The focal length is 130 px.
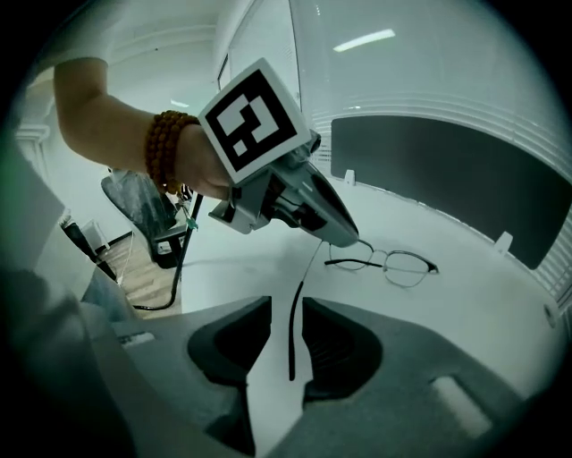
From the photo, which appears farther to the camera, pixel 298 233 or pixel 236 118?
pixel 298 233

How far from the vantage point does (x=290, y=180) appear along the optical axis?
0.12m

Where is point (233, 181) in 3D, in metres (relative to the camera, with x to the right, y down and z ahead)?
(-0.047, -0.041, 0.110)

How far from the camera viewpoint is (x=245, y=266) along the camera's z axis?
0.20 m

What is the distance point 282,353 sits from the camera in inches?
4.06

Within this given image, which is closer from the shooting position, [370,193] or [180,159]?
[180,159]

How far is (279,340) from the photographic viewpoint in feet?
0.38

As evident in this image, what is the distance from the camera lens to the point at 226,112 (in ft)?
0.27

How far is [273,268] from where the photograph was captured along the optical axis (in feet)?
0.65

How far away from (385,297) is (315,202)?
148 mm

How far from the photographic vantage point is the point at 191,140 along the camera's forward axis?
10.8cm

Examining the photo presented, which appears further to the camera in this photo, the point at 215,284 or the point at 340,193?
the point at 340,193

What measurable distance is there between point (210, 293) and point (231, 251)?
0.09 meters

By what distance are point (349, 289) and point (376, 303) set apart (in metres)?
0.04

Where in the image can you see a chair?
[142, 210]

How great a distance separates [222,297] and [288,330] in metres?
0.10

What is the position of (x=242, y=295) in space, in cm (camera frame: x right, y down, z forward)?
(-5.9, 8.8, 16.1)

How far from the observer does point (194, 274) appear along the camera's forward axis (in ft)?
0.62
